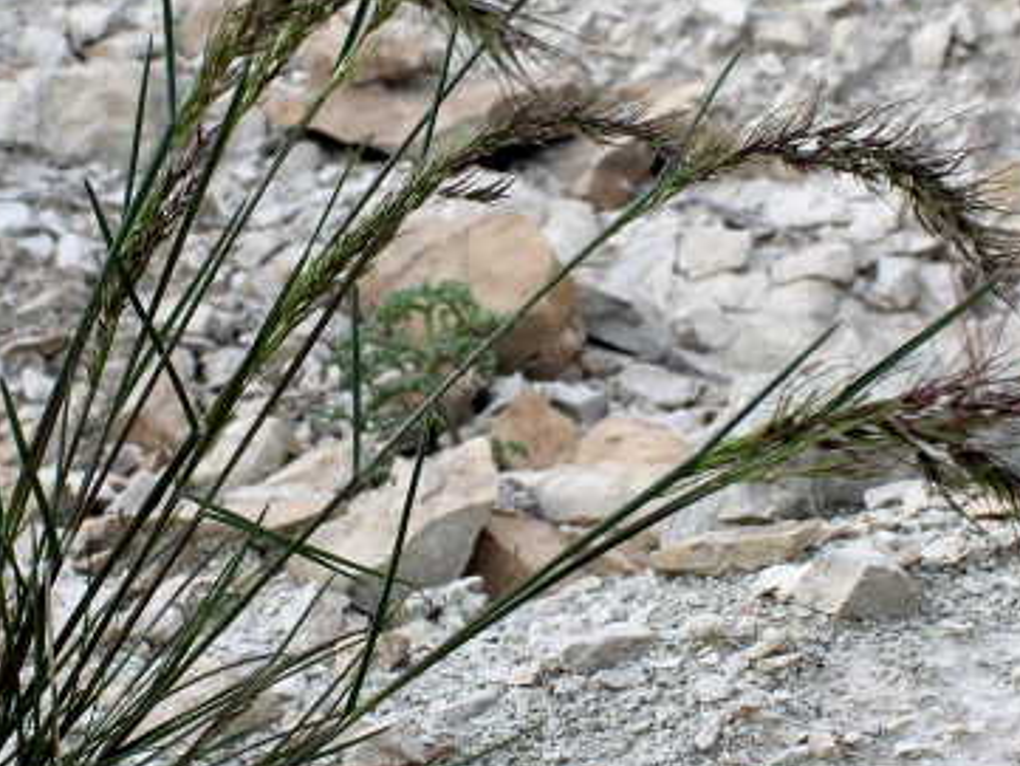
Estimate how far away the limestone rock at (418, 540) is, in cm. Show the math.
Edge pixels: (311, 543), (498, 477)
True span ~ 23.0 cm
Span in pixels = sqrt((498 - 311)**2 + (543 - 477)**2) = 198 px
Focal length ~ 2120 px
Depth = focal length * true span / span in pixels = 2120 * 23.0 / 198 = 246.3 cm
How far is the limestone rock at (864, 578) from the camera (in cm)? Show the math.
Edge pixels: (802, 574), (920, 606)
True span ~ 13.0 cm
Span in pixels = sqrt((920 - 802)**2 + (606 - 574)**2) = 122 px
Depth = focal length * true span / span in pixels = 2120 * 13.0 / 122 = 225.9 cm
